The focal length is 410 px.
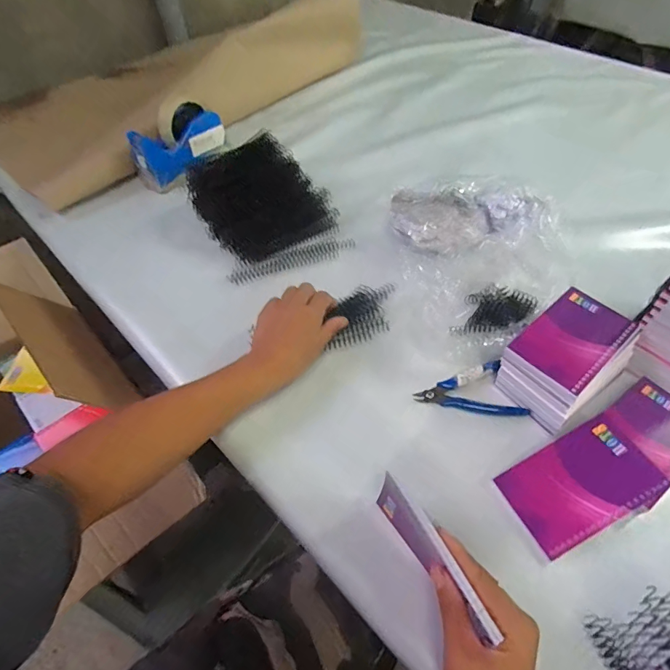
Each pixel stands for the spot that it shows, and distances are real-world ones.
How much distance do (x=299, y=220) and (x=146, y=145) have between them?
0.930ft

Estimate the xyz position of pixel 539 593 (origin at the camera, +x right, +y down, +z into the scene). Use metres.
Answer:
(0.172, 0.217, 0.331)

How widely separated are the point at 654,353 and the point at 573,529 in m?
0.21

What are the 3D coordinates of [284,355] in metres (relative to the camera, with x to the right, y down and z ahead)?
(-0.053, 0.022, 0.430)

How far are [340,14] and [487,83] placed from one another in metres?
0.35

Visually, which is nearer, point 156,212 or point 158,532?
point 158,532

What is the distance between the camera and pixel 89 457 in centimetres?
31.5

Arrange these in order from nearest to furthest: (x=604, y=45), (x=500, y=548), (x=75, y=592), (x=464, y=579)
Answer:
1. (x=464, y=579)
2. (x=500, y=548)
3. (x=75, y=592)
4. (x=604, y=45)

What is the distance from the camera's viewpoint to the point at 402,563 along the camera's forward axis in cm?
36.5

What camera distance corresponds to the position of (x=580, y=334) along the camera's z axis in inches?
16.82

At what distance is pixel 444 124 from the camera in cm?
85.8

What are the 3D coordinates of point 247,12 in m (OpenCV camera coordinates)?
(-0.256, -0.951, 1.222)

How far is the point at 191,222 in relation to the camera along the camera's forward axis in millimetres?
627

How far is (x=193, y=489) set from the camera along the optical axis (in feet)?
1.88

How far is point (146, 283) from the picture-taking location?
0.63m

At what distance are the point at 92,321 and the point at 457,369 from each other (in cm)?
65.5

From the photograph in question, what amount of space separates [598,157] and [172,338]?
881 mm

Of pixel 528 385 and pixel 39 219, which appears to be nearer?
pixel 528 385

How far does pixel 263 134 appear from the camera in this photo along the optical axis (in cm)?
64.3

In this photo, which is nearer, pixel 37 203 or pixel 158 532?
pixel 158 532

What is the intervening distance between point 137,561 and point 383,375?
850 millimetres

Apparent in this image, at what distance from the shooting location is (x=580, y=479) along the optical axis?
0.36 metres

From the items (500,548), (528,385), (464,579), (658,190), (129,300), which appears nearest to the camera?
(464,579)
